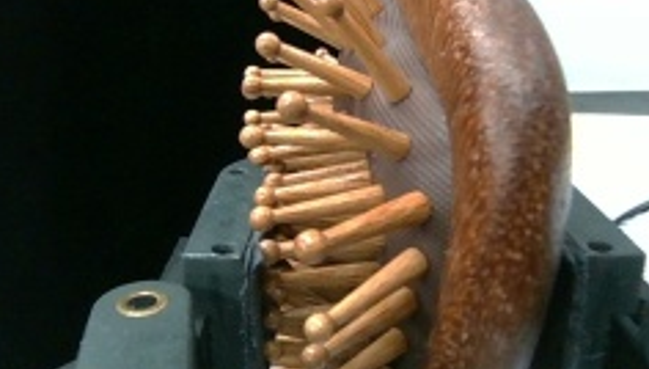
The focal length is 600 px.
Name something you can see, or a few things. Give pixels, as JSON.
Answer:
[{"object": "bristles", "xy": [328, 235]}]

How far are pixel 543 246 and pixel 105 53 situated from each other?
1.32 metres

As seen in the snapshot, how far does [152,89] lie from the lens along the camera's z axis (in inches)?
52.80

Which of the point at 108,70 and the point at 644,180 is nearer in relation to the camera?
the point at 644,180

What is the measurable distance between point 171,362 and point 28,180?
1.27 metres

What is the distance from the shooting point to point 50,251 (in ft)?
4.08

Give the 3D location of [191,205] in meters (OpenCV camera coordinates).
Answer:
(-0.320, 0.049, 1.447)

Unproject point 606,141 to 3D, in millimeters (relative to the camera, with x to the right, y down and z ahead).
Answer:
(233, -35, 488)

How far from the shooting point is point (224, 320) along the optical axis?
0.255 feet

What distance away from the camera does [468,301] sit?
0.218 ft

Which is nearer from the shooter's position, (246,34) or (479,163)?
(479,163)

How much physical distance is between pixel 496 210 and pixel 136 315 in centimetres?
4.4

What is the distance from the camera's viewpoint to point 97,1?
123.4cm

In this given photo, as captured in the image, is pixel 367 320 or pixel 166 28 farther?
pixel 166 28

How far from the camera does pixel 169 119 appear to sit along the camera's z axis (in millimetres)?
1376

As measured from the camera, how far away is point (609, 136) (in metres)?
0.49

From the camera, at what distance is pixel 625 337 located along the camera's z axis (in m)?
0.07

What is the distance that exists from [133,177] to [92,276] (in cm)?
23.1
